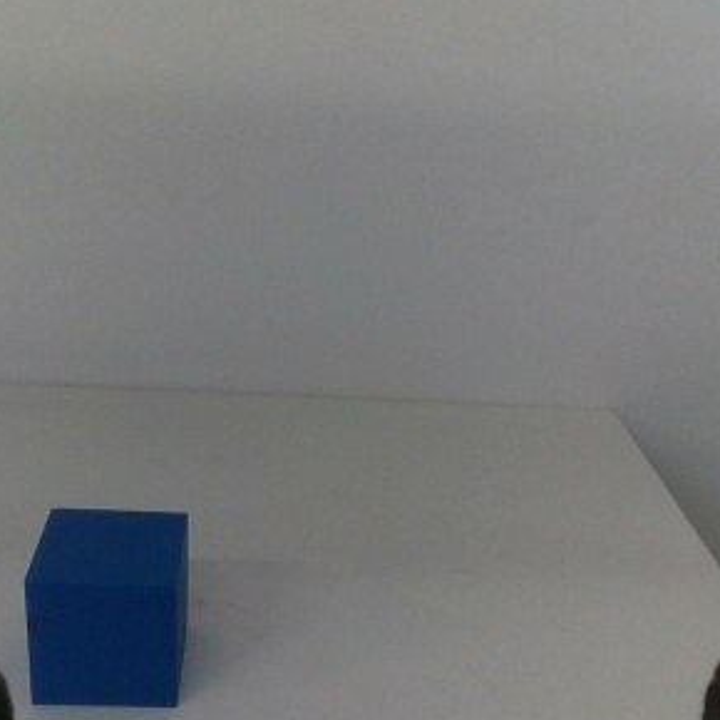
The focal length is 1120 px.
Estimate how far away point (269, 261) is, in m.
0.633
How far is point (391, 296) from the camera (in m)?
0.642
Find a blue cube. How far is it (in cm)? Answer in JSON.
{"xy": [108, 574], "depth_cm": 37.6}
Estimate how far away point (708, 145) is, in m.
0.609
